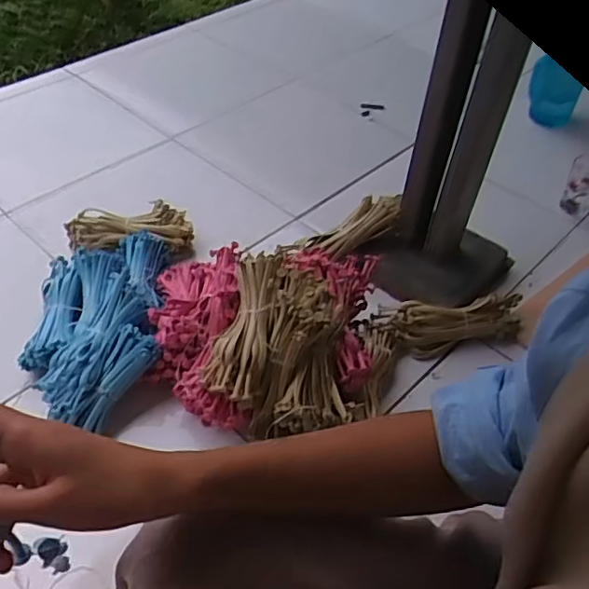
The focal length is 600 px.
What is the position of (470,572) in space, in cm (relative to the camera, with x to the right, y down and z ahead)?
(12.6, 19.9, 42.5)

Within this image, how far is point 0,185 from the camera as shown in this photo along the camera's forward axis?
1.685 m

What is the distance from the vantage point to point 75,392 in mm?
786

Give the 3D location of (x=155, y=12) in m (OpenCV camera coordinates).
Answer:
(-0.551, -1.115, 2.354)

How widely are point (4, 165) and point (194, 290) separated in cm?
101.2

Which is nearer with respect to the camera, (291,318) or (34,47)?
(291,318)

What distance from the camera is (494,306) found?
91.6 cm

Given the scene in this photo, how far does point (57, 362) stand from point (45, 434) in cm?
55.0

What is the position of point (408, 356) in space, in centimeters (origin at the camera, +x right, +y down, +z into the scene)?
(17.4, 9.4, 90.7)

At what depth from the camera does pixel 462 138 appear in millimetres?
840

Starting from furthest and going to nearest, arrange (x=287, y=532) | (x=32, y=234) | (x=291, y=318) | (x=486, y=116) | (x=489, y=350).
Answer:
(x=32, y=234), (x=489, y=350), (x=486, y=116), (x=291, y=318), (x=287, y=532)

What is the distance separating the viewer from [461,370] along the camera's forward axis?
2.959 feet

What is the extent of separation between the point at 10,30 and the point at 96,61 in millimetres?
665

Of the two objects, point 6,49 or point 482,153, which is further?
point 6,49

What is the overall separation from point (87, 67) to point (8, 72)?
0.641 m

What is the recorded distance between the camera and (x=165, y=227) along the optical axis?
1034mm

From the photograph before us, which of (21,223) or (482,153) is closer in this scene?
(482,153)

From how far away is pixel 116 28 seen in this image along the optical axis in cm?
216.5

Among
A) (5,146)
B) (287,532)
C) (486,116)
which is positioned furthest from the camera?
(5,146)

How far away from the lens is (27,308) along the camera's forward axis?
3.779 ft

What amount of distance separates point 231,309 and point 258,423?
0.155 metres

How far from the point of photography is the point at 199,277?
3.064ft

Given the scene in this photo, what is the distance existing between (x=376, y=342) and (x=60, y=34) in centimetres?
171.8
